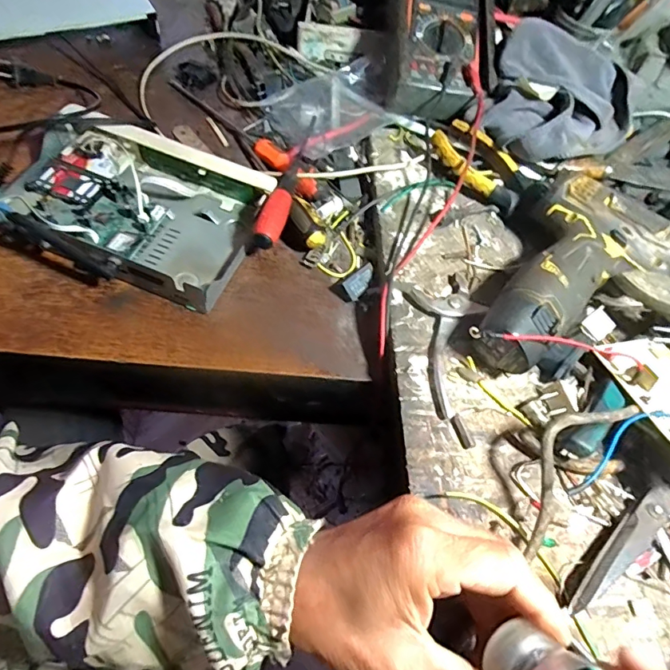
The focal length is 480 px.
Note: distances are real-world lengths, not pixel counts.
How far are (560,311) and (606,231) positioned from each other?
101 millimetres

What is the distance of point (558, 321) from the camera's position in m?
0.34

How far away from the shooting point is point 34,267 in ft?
1.30

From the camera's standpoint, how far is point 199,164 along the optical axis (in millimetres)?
444

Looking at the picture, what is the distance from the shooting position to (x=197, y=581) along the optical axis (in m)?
0.23

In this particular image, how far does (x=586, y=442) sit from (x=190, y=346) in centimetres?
29.5

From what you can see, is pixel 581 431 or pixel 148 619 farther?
pixel 581 431

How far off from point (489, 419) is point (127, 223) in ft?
1.15

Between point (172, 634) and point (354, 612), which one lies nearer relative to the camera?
point (354, 612)

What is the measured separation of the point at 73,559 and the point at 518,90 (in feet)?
1.71

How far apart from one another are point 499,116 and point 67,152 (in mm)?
414

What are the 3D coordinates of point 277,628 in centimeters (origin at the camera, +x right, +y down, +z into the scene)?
(-2.8, 14.3, 22.7)

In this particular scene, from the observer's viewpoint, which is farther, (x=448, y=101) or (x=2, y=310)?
(x=448, y=101)

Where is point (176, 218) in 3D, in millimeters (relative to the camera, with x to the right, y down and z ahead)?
(-152, -112, 451)

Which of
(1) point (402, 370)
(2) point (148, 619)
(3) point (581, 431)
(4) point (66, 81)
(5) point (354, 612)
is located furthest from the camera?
(4) point (66, 81)

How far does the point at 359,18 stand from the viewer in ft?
1.97

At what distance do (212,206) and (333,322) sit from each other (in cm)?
16.8

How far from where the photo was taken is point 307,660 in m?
0.96

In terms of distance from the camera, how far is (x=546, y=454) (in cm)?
29.7

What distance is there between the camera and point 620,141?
1.643 feet

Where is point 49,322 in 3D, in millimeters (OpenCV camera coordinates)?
(-233, -10, 377)

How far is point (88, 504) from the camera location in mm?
280

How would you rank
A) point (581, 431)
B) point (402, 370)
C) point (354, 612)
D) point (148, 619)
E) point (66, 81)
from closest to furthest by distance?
point (354, 612)
point (148, 619)
point (581, 431)
point (402, 370)
point (66, 81)
